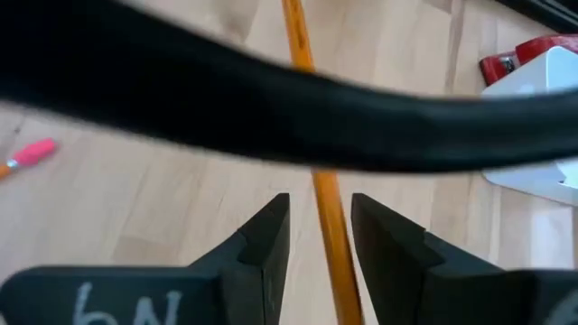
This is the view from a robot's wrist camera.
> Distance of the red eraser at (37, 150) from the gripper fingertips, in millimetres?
228
